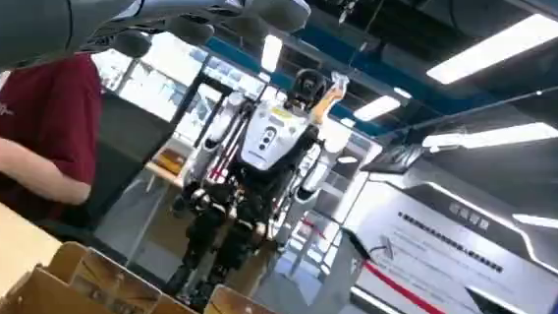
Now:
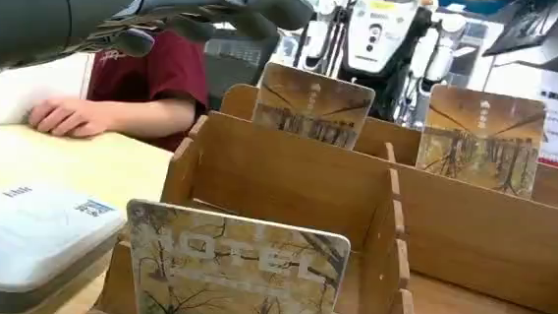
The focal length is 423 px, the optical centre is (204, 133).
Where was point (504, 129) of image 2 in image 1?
out of view
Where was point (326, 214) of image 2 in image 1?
out of view
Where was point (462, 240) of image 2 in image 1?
out of view
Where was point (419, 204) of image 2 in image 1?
out of view
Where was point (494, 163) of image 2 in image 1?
out of view
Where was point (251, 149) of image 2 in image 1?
[65, 304]
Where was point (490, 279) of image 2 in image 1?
out of view
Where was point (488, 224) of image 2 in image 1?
out of view
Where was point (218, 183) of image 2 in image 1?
out of view
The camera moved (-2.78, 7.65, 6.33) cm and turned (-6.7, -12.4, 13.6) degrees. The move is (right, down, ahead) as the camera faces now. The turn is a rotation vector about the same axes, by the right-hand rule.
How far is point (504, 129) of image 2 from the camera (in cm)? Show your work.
Same point in image 1: out of view, so can't triangulate
Depth ≈ 20.1 cm
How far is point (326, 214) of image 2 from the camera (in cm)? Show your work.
Same point in image 1: out of view, so can't triangulate
Depth ≈ 21.1 cm
